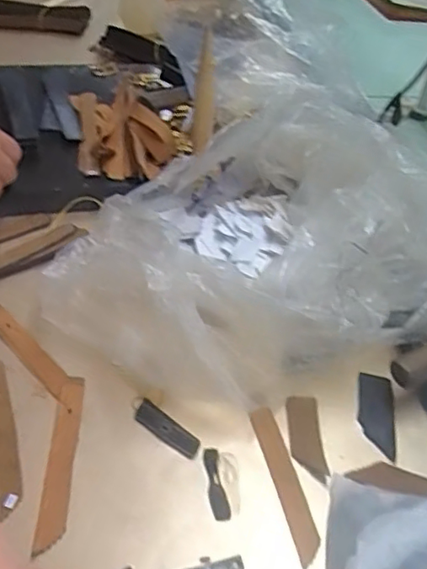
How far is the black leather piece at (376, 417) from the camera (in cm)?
45.1
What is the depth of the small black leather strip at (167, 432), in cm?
42.0
